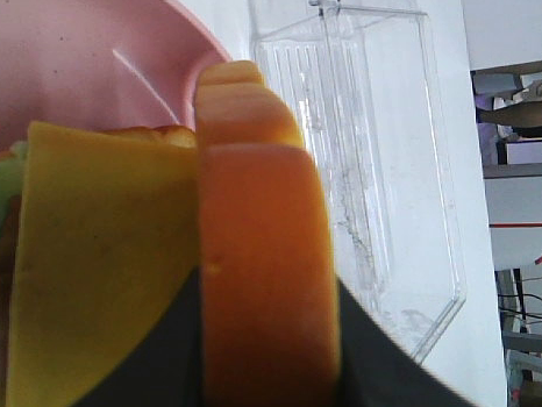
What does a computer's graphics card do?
It processes and produces the images that are shown on the screen.

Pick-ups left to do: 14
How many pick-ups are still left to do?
14 pick-ups

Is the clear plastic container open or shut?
Open

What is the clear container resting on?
The clear container is resting on a white surface.

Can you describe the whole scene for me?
An orange gripper finger fills the middle of the view, with a flat yellow square and some food-like layers on a round pink dish to its left. To the right, a clear plastic container sits on a white surface. Dark, cluttered shapes are visible in the background at the far right.

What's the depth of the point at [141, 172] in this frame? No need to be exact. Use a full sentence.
The range from the camera to the point at [141, 172] is 0.15 m.

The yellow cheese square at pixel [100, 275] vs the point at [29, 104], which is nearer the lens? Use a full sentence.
Of the yellow cheese square at pixel [100, 275] and the point at [29, 104], the one in front from the camera's view is the yellow cheese square at pixel [100, 275].

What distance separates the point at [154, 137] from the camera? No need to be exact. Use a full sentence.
The depth of the point at [154, 137] is 0.19 m.

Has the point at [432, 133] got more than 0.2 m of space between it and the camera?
Yes.

